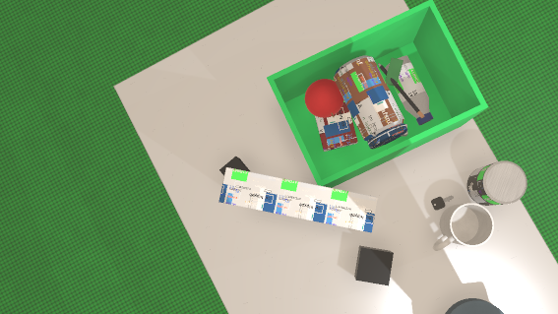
Question: What's the z-distance of the jar seen at [370, 101] from the camera?
A) 0.550 m B) 0.821 m
Answer: B

Question: In terms of distance to the camera, which is greater: pixel [68, 137] or pixel [400, 32]?
A) pixel [400, 32] B) pixel [68, 137]
Answer: B

Question: Distance of the can seen at [497, 183] from the lens?
A) 1.661 m B) 0.810 m
Answer: B

Question: Find the depth of the block seen at [373, 265].
A) 1.879 m B) 0.399 m C) 0.866 m
Answer: C

Question: How much farther than pixel [412, 135] is pixel [531, 209] from the camera?
A) 1.282 m B) 0.808 m
Answer: B

Question: which is deeper pixel [458, 140] or pixel [514, 179]
A) pixel [514, 179] B) pixel [458, 140]
Answer: B

